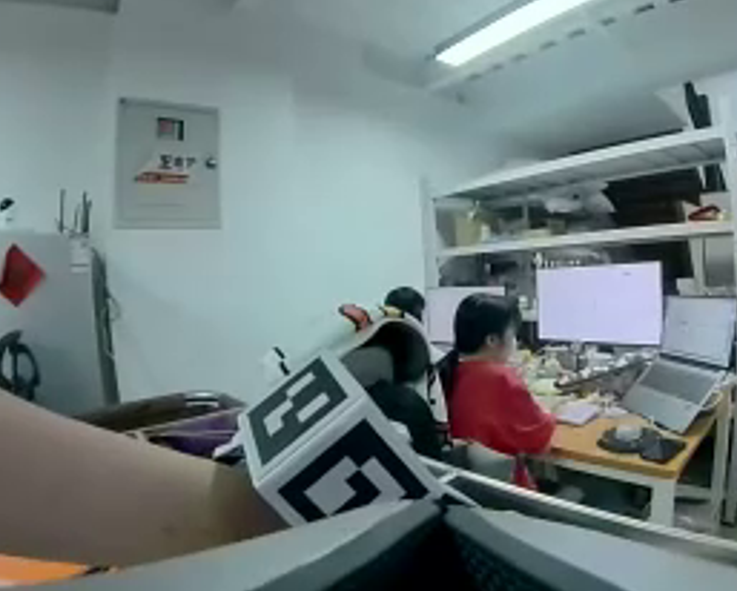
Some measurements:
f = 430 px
1. How far is the surface at [626, 222] from me, looking through this camera in feet? No need to be exact.
approx. 11 feet
2. Can you tell me which is farther away, the surface at [632, 299] or the surface at [282, 299]?
the surface at [282, 299]
3. From where this photo was taken, how far away is the surface at [196, 90] in feet? No need to be exact.
approx. 6 feet
